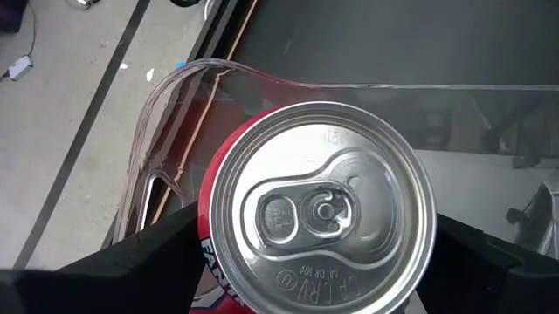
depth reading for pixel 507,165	165 mm
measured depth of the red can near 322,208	69 mm
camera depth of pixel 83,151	1275 mm
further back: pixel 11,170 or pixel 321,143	pixel 11,170
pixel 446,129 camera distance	178 mm
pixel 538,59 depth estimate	171 mm
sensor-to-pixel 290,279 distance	65 mm
